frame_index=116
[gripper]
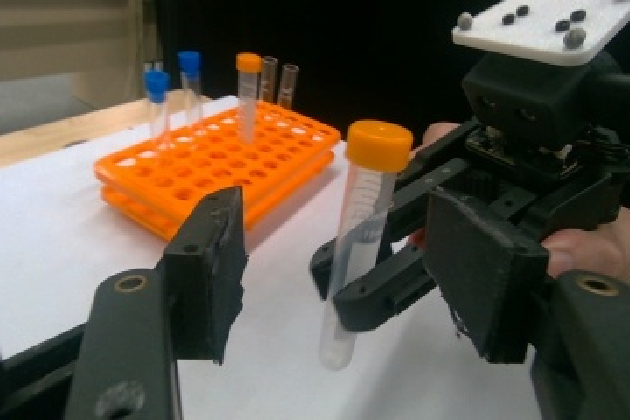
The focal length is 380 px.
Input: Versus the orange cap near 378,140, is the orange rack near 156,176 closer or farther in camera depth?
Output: farther
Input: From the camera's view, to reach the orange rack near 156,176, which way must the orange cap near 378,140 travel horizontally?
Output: left
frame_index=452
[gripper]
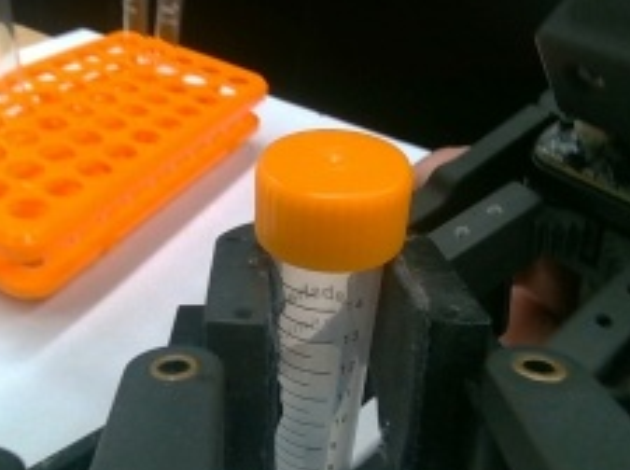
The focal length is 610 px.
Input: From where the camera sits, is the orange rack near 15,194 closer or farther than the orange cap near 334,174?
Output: farther
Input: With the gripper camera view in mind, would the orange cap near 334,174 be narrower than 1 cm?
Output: no
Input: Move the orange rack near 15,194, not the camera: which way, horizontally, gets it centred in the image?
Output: right
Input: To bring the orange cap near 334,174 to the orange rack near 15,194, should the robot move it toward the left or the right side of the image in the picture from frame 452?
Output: left
